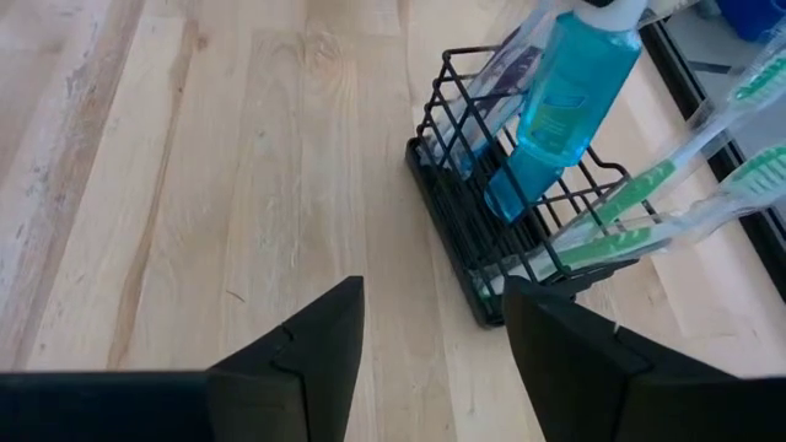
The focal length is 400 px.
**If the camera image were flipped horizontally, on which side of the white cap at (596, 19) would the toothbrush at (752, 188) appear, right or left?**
left

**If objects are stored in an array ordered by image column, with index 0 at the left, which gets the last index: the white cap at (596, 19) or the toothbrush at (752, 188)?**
the toothbrush

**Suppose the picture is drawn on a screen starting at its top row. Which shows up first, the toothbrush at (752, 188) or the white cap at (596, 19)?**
the white cap

